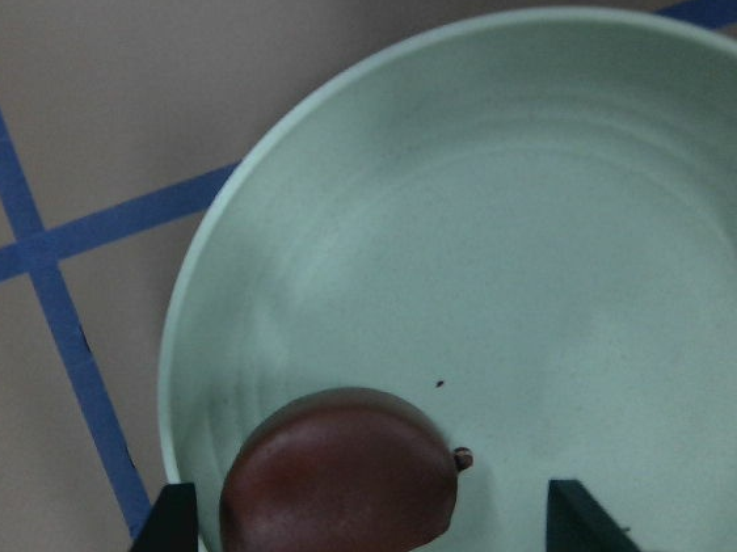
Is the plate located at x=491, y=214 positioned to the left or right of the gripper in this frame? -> Right.
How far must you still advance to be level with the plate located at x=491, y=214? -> 1.6 centimetres.
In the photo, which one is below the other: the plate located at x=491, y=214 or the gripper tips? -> The gripper tips.
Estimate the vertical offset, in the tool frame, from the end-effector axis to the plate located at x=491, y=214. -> Up by 7.5 centimetres.
